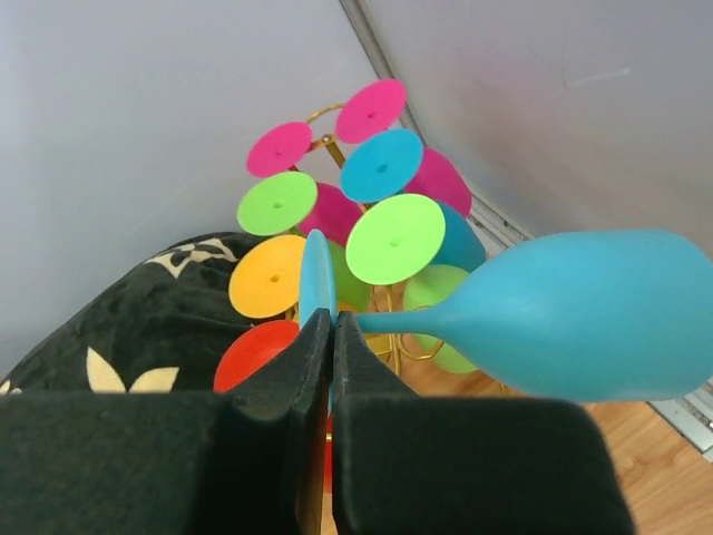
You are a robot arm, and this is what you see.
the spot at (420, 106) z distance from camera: 75.1 cm
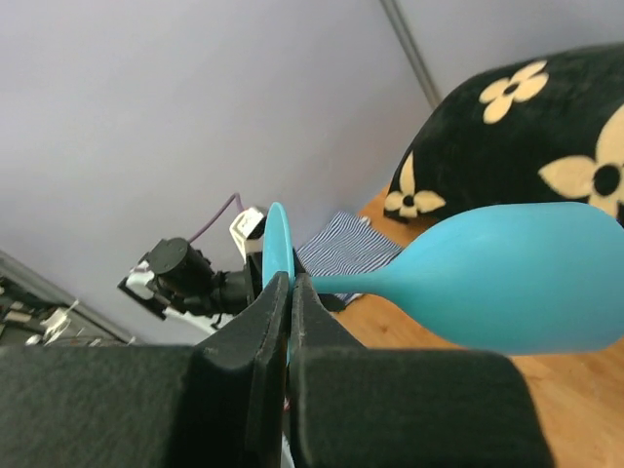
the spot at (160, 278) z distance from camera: 46.7 cm
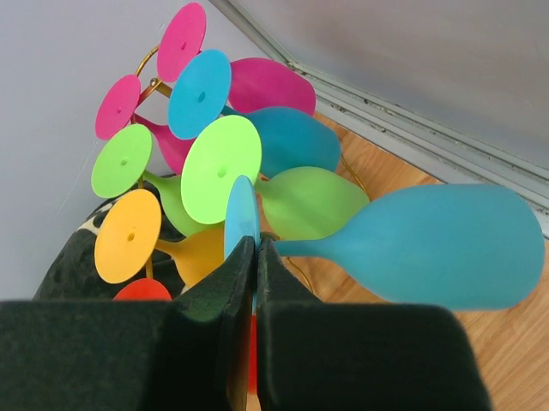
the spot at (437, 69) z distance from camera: 37.4 cm
